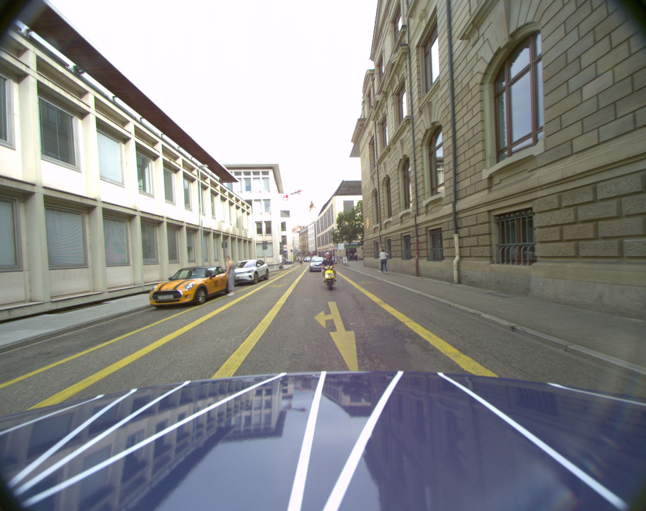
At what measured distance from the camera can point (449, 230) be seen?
9.86 metres

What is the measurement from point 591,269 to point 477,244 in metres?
3.43

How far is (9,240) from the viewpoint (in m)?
6.72

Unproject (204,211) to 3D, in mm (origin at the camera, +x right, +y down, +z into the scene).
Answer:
(-9746, -3755, 18509)

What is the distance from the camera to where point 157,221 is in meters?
12.4

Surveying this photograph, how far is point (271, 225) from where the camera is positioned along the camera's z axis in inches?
1334

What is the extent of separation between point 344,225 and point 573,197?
156 feet

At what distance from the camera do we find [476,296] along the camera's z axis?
758cm

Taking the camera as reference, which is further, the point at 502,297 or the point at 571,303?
the point at 502,297

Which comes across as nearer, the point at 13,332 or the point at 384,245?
the point at 13,332

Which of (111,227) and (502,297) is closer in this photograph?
(502,297)

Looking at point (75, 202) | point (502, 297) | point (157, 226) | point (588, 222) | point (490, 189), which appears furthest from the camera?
point (157, 226)

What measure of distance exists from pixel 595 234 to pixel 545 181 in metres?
1.66

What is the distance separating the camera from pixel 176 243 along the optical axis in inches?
576

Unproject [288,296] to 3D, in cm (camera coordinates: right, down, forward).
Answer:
(-151, 164, 960)

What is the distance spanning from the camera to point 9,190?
6514mm

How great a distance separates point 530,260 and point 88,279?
15.2 meters

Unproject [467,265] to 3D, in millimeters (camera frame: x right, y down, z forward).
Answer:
(5512, 289, 8744)

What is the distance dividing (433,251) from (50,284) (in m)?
15.4

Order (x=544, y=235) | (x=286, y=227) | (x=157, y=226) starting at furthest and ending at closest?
(x=286, y=227) → (x=157, y=226) → (x=544, y=235)

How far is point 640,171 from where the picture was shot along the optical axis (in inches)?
158

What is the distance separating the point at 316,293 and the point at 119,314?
7091 mm

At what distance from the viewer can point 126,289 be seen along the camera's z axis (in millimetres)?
10678
